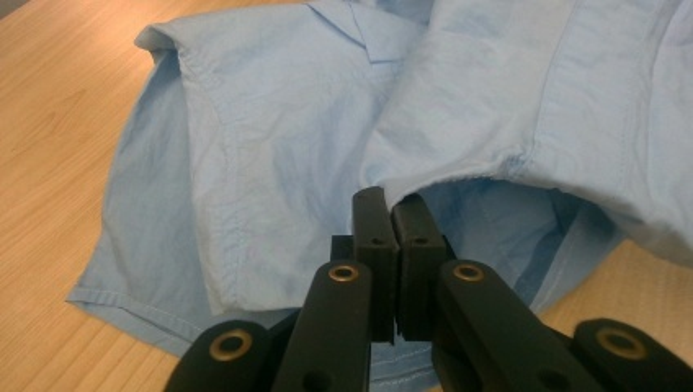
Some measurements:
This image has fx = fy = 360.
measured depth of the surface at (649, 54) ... 10.3 cm
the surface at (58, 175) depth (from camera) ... 21.7 cm
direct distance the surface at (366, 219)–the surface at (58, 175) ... 22.6 cm
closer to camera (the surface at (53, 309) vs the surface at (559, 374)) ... the surface at (559, 374)
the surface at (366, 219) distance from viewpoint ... 8.8 cm
